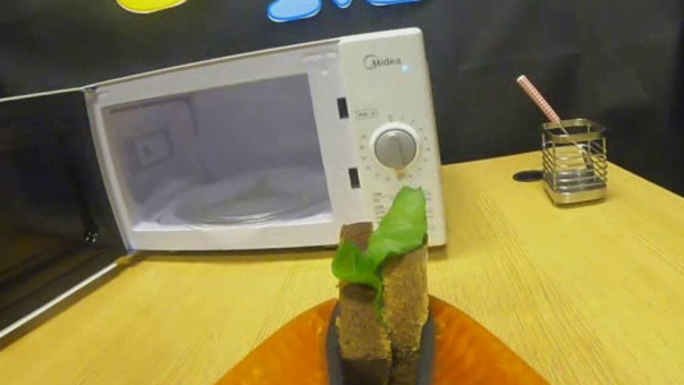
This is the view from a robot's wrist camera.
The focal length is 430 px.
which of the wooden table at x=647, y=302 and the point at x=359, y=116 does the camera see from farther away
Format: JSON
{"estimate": "point at x=359, y=116"}
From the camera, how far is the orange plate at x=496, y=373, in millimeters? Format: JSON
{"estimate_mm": 89}
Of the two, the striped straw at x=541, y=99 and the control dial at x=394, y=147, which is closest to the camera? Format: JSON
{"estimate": "control dial"}
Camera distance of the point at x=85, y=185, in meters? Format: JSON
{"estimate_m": 0.456}
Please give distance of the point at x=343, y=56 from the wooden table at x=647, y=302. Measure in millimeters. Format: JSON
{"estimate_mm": 352}
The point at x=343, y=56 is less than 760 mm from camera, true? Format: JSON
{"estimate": true}
